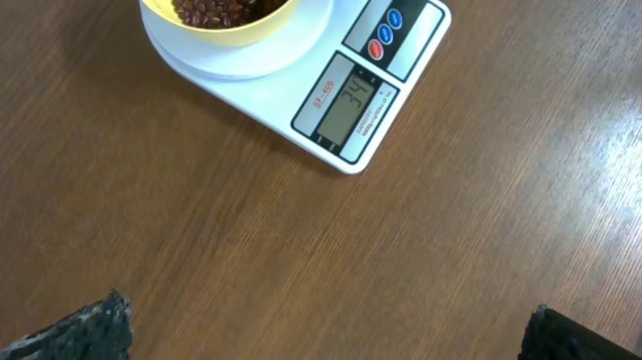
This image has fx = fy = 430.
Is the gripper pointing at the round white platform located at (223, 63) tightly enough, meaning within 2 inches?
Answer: nope
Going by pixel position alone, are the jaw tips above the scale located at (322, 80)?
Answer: nope
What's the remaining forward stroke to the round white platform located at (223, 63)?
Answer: approx. 23.2 centimeters
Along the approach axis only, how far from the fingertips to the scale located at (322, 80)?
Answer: approx. 24.0 centimeters
